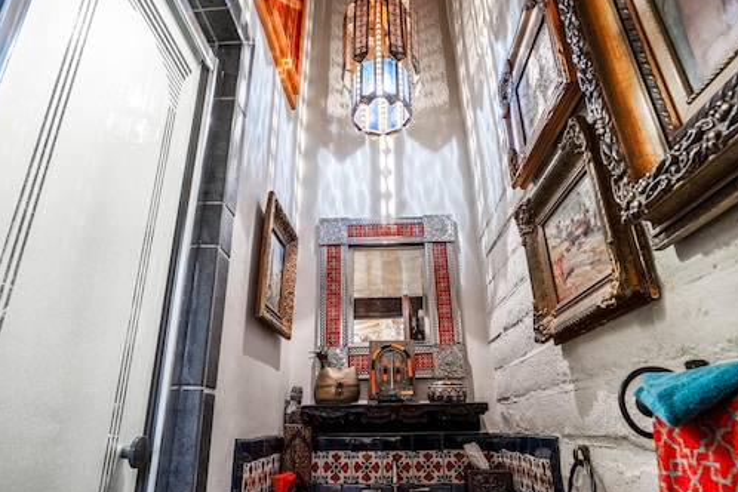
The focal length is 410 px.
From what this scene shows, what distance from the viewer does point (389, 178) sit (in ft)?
8.14

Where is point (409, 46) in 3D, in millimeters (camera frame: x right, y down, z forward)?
(211, -1032, 2150)

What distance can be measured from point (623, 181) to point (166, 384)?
44.6 inches

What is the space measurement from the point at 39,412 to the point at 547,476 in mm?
1292

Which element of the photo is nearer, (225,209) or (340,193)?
(225,209)

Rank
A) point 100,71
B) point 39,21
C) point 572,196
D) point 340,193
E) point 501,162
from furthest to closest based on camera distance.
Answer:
point 340,193 > point 501,162 > point 572,196 > point 100,71 > point 39,21

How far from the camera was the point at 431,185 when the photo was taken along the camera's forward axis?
2.45 metres

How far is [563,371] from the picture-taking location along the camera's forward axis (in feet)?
3.78

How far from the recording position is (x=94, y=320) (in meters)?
0.83

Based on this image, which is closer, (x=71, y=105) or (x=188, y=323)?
(x=71, y=105)

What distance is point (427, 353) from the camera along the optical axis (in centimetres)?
204

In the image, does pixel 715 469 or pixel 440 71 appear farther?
pixel 440 71

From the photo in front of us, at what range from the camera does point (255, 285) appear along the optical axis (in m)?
1.52

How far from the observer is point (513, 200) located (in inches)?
63.8

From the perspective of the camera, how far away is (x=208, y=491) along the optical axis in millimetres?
1038

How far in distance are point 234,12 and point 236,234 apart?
760 mm

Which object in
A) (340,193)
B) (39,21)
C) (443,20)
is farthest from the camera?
(443,20)

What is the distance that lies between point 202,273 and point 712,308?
3.73ft

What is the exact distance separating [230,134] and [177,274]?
1.63 ft

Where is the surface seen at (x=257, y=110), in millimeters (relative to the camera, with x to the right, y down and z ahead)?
(-447, -538, 1641)

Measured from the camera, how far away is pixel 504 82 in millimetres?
1594

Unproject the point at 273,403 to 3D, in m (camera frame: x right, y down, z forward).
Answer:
(-0.40, 0.66, 1.67)

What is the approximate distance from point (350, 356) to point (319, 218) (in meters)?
0.81
